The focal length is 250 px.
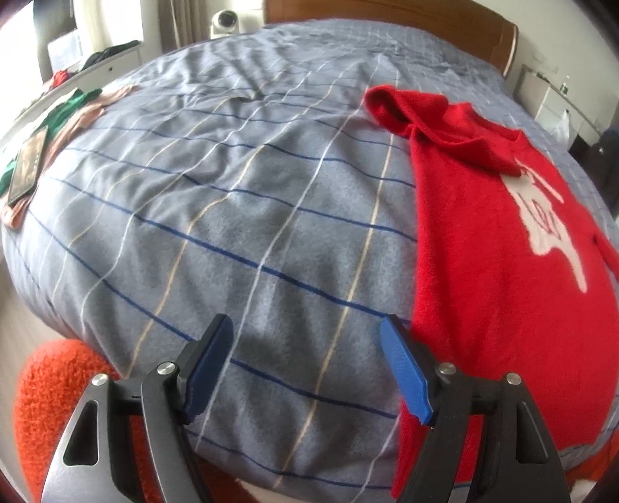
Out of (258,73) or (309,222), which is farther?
(258,73)

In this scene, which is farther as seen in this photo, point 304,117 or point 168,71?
point 168,71

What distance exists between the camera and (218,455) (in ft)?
0.297

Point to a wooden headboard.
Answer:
(387, 10)

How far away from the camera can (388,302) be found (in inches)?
4.83

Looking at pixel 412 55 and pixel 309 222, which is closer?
pixel 309 222

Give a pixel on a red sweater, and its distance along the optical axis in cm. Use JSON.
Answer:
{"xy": [488, 244], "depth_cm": 13.7}

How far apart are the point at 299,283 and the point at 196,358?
65 millimetres

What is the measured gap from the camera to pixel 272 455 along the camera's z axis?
92 millimetres

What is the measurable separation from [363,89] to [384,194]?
234mm

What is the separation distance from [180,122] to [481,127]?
41.3 cm

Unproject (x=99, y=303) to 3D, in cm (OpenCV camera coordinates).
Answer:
(-12.2, 3.0, 10.4)

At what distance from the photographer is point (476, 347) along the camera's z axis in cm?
10.3

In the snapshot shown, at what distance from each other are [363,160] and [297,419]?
18.3 cm

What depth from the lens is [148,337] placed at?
4.09 inches

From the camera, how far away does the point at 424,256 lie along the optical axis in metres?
0.128

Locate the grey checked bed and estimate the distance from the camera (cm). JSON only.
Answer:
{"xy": [235, 211], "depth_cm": 14.6}

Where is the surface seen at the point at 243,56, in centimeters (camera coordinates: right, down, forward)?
(-14.7, -44.5, 42.3)

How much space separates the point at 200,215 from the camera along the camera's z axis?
142 millimetres

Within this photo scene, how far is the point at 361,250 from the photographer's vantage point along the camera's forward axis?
0.451 feet
